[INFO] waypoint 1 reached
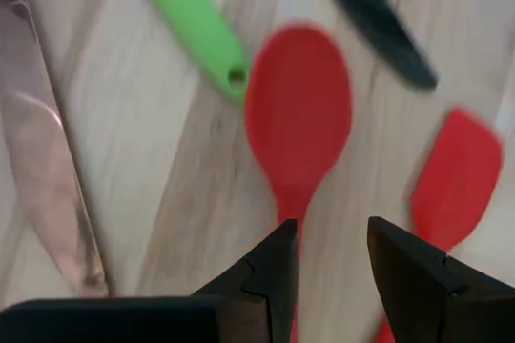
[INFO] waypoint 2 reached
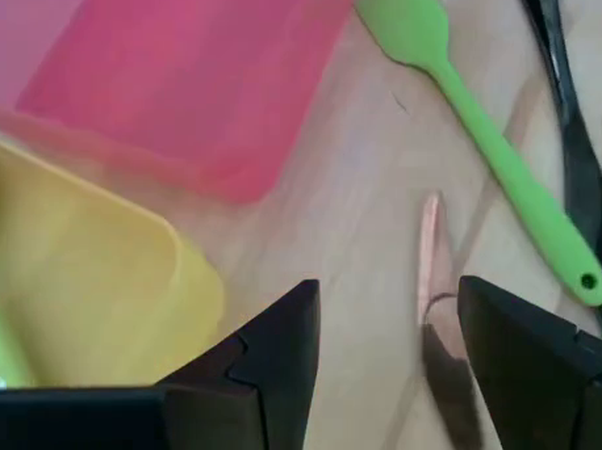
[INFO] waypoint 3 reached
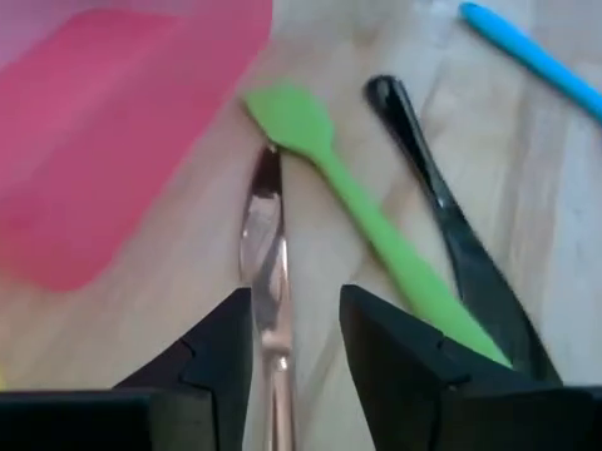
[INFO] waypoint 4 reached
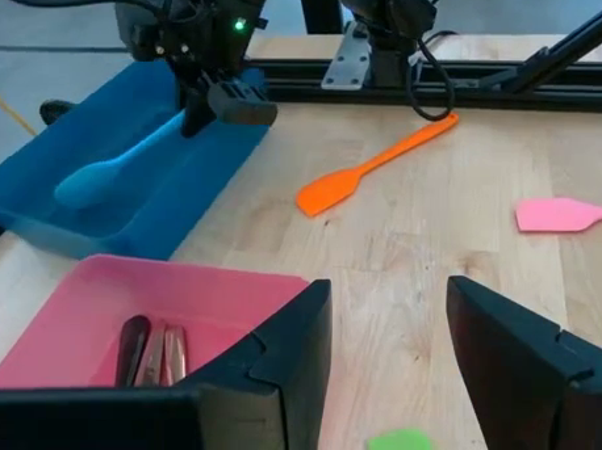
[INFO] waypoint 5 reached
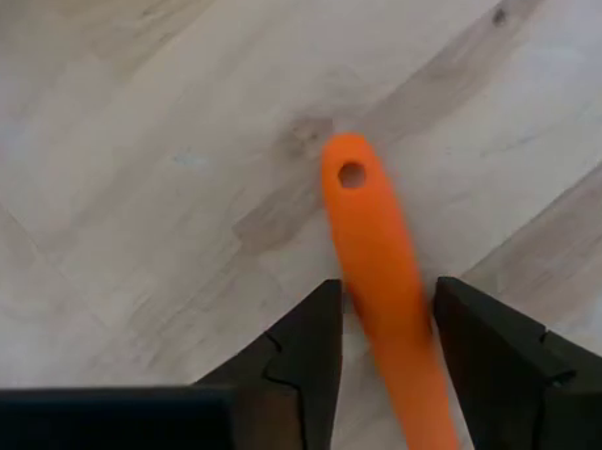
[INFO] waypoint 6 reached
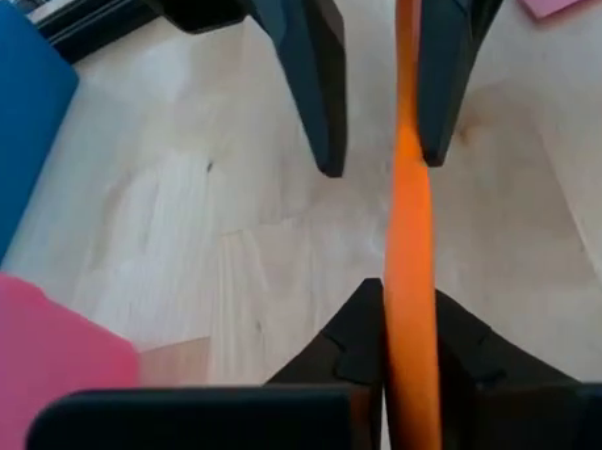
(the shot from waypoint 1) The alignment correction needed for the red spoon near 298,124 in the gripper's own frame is 12 mm to the left and 34 mm up.
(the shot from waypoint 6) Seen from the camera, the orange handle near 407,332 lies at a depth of 72 mm.
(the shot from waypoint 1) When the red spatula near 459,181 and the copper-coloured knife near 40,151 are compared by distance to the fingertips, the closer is the red spatula.
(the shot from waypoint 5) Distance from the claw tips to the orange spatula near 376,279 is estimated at 6 mm.
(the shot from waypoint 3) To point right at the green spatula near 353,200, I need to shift 34 mm to the right and 5 mm up.
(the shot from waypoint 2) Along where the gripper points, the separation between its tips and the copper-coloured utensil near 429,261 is 81 mm.
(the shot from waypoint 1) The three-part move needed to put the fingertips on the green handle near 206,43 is 45 mm to the left, 62 mm up and 24 mm forward.
